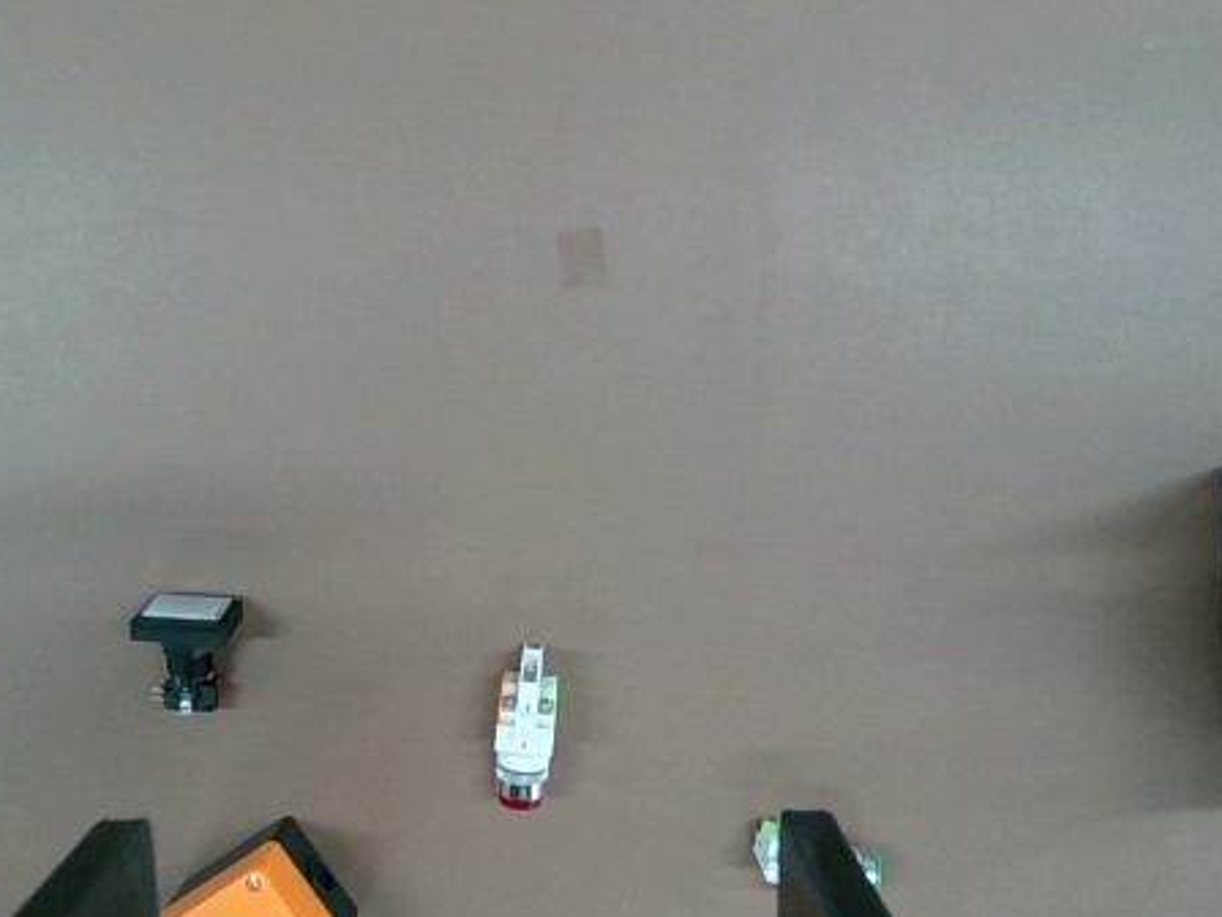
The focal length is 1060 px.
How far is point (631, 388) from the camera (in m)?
0.559
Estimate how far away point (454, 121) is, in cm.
54.6
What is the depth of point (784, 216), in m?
0.549
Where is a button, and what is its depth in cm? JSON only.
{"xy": [525, 732], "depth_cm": 54.2}
